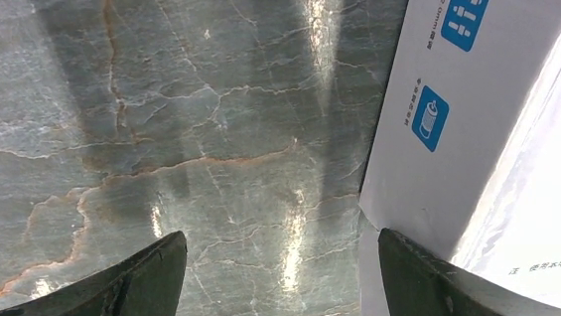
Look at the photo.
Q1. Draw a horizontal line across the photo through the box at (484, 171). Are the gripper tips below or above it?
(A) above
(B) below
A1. (B)

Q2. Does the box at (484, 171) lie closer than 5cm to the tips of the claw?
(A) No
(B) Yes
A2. (A)

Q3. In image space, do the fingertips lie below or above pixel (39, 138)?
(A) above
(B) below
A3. (B)

